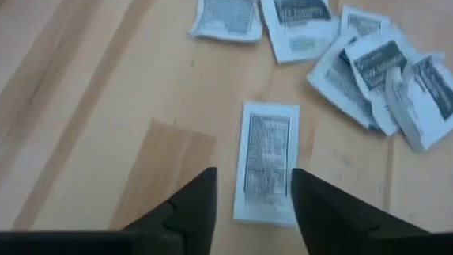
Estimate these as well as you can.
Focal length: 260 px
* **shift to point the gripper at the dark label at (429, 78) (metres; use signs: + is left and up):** (-0.105, +0.034)
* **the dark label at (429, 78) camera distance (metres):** 0.148
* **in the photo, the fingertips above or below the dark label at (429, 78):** below
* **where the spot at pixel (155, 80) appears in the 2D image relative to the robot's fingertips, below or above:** above
